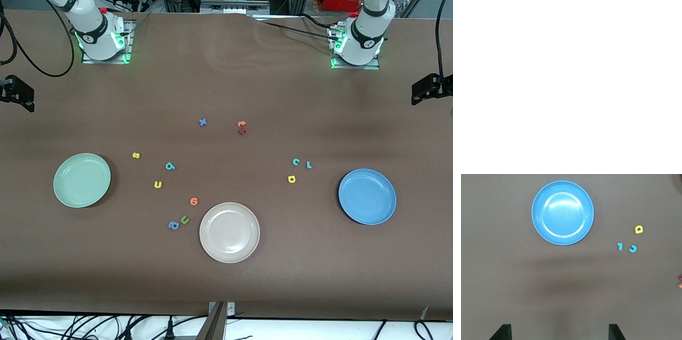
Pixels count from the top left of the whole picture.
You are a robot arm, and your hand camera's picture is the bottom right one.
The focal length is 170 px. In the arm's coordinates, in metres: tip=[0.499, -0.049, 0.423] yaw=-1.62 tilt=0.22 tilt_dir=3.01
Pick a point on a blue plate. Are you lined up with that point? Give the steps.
Blue plate: at (562, 212)
Spot straight below the gripper: (570, 245)
Offset right in the image: about -0.022 m
Offset up in the image: about 0.111 m
Image right, in the arm's axes = (cos(yaw), sin(yaw)) = (cos(-1.62), sin(-1.62)) = (-0.049, -0.999)
Image up, in the arm's axes = (-sin(yaw), cos(yaw)) = (0.999, -0.049)
Move = offset right * image right + offset up * image up = -0.022 * (-0.049, -0.999) + 0.111 * (0.999, -0.049) = (0.112, 0.017) m
New position = tip + move = (0.499, -0.049) + (0.112, 0.017) = (0.611, -0.032) m
Length of the move = sqrt(0.112^2 + 0.017^2) = 0.113 m
Lined up (within 0.02 m)? 0.113 >= 0.02, so no
